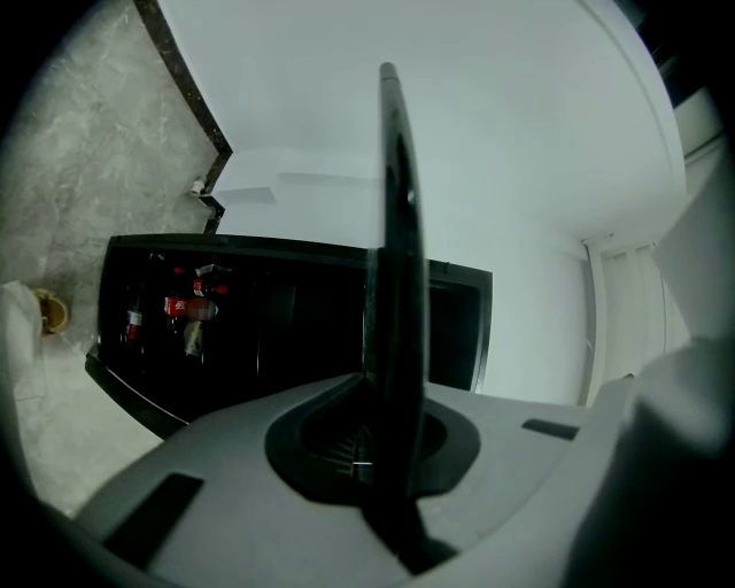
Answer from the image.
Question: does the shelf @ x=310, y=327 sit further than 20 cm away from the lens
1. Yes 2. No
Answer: 1

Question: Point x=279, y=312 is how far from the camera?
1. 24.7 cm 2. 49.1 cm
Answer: 2

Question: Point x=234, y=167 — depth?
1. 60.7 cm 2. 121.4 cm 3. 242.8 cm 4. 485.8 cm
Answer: 1

